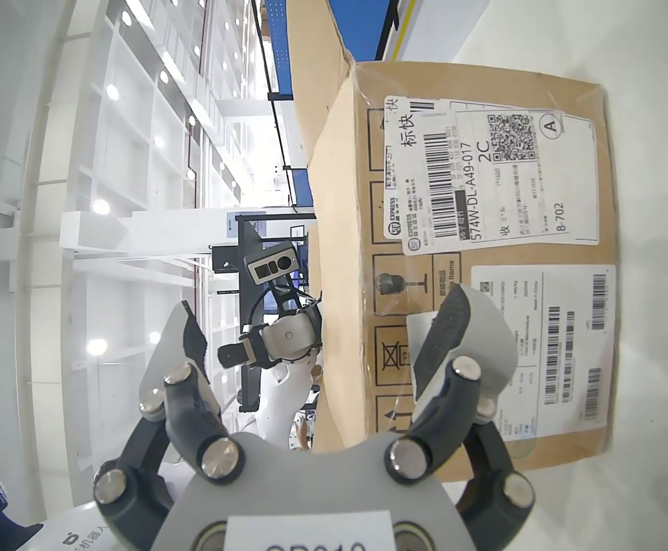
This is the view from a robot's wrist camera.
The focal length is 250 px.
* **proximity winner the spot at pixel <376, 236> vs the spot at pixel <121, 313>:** the spot at pixel <376, 236>
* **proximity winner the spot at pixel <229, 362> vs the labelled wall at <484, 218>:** the labelled wall at <484, 218>
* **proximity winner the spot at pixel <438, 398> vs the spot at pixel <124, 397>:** the spot at pixel <438, 398>
